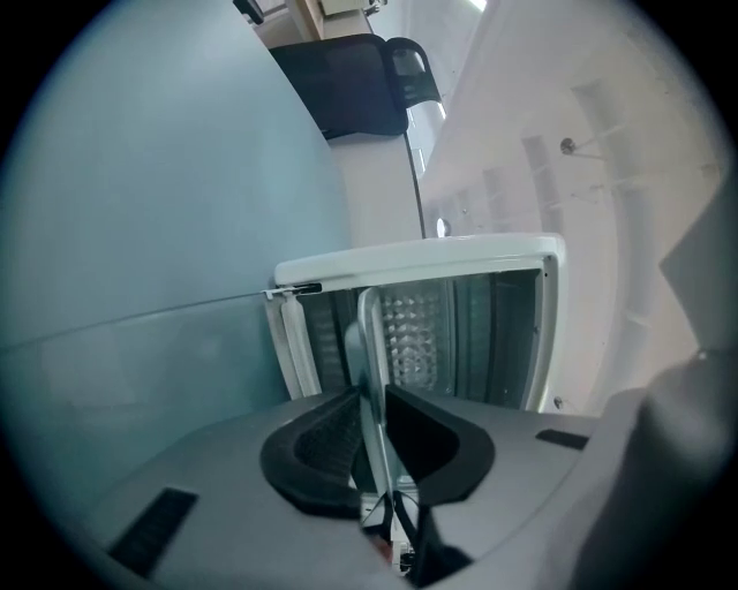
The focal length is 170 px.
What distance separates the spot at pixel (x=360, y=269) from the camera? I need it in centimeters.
12.3
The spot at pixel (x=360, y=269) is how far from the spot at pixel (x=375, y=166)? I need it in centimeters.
56.3
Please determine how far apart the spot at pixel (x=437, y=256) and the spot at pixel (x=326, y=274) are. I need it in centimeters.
8.3
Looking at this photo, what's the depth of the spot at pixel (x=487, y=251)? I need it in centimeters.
11.0
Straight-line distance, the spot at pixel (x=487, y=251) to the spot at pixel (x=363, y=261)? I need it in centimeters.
9.0
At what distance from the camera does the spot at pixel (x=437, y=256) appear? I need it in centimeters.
11.5
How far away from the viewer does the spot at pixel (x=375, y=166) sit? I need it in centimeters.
49.8
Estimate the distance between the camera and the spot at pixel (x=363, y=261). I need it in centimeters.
12.2
